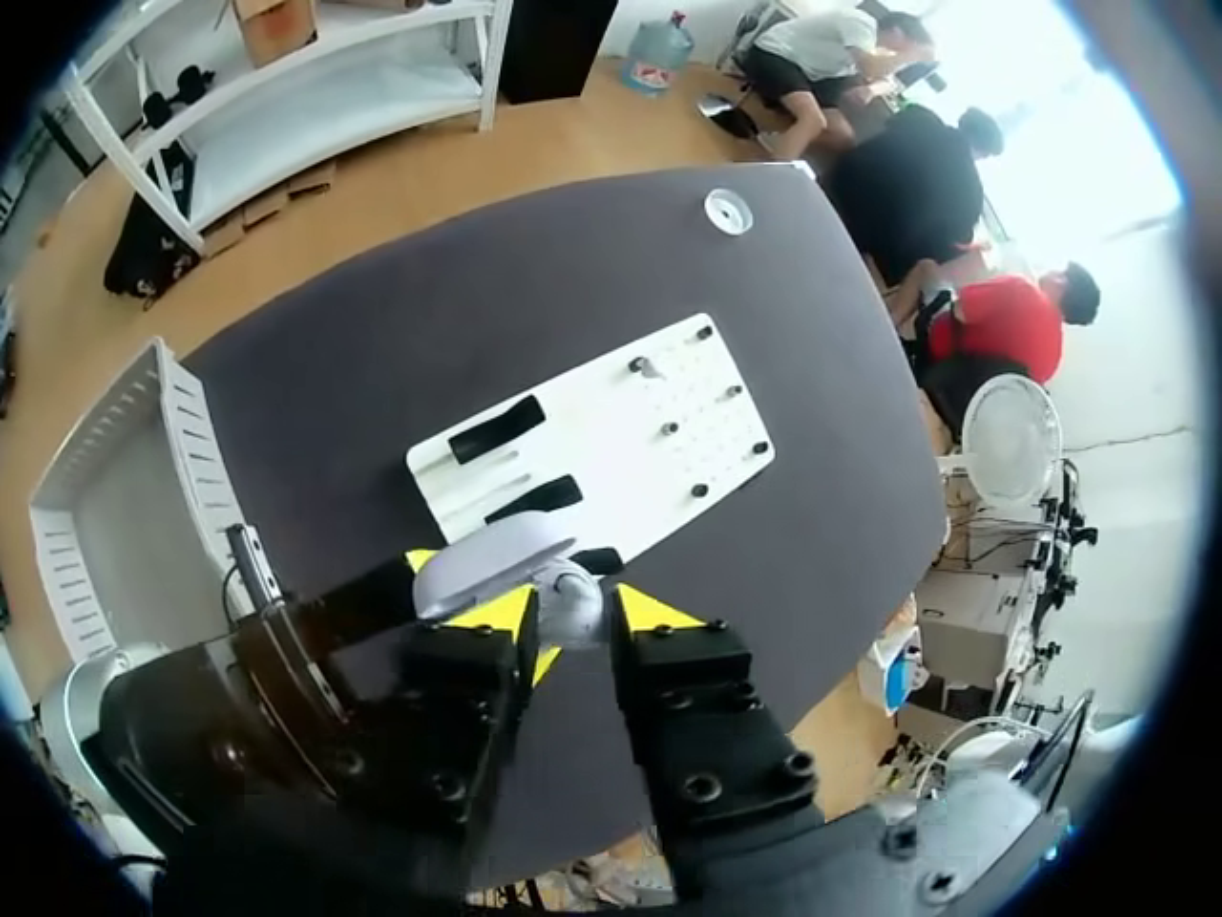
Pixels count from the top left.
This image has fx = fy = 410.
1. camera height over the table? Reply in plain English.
The camera is at 31.2 cm.
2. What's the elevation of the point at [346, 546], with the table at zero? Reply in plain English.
Its height is 0.0 cm.
